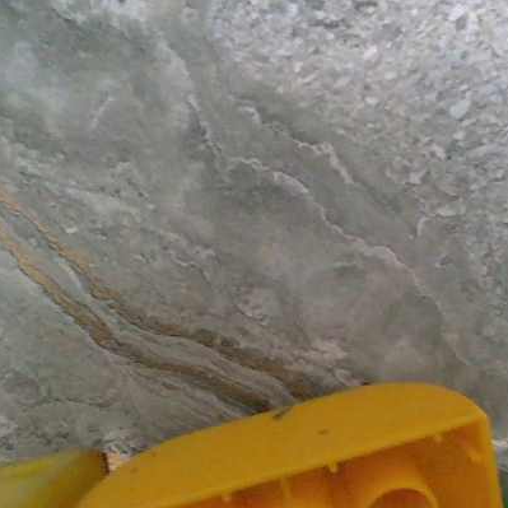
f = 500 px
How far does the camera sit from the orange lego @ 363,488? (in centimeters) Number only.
7.9

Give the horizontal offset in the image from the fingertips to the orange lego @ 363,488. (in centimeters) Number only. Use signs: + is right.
0.7

